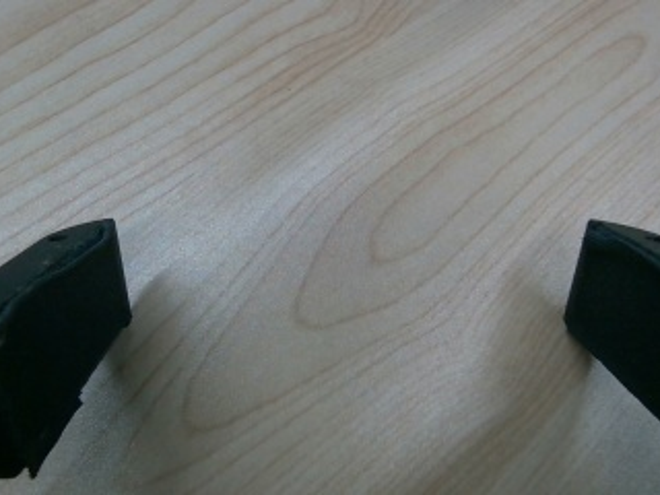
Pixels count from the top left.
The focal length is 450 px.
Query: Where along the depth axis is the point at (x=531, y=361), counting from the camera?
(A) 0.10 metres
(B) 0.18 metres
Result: (A)
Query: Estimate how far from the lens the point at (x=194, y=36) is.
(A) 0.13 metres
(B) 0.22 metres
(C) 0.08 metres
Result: (A)
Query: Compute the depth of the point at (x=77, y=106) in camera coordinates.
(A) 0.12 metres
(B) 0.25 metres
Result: (A)
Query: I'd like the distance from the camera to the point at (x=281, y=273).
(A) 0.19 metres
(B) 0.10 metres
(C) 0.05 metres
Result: (B)
